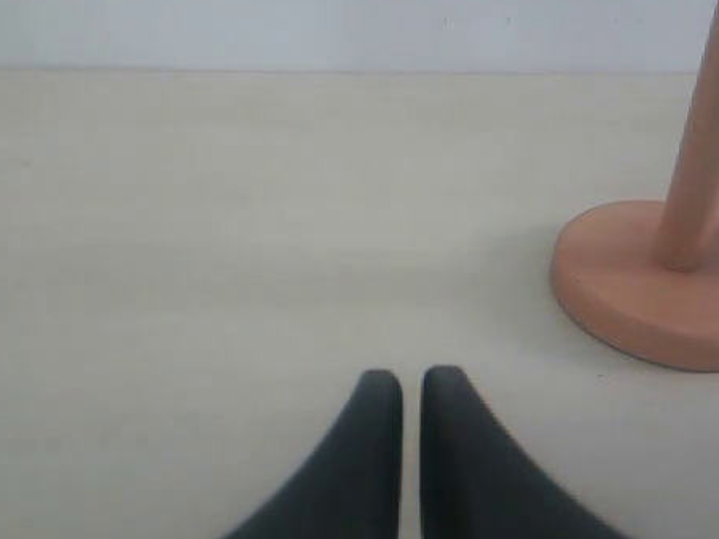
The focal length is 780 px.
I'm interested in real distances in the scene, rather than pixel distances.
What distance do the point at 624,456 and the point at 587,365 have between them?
0.186ft

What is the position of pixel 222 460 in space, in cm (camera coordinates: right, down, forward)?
(-5.7, 8.0, 33.9)

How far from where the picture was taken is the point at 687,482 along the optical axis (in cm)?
32.3

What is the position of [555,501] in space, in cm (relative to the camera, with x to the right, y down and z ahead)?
(2.0, 2.3, 7.8)

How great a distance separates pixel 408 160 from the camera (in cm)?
55.2

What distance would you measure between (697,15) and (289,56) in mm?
348

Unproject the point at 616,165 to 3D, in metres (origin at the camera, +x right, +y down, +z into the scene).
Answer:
(0.182, -0.074, 0.544)

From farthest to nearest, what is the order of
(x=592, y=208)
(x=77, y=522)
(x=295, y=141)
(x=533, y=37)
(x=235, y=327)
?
(x=533, y=37)
(x=295, y=141)
(x=592, y=208)
(x=235, y=327)
(x=77, y=522)

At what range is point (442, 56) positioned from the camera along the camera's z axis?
0.671 m

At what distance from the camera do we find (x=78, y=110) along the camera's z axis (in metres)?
0.618

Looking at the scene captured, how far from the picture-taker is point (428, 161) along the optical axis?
0.549 meters

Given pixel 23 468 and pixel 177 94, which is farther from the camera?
pixel 177 94

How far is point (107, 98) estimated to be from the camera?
2.089 ft

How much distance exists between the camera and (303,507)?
7.8cm

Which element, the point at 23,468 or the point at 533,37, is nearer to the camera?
the point at 23,468

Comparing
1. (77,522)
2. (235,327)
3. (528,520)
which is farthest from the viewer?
(235,327)

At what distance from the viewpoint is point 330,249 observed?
0.463 metres

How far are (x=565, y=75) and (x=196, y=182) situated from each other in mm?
344

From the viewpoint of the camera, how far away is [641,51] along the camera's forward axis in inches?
26.29

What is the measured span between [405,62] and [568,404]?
1.313 feet

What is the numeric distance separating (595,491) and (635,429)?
0.138 ft

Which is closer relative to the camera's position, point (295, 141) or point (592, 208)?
point (592, 208)

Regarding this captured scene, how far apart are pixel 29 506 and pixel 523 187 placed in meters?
0.343
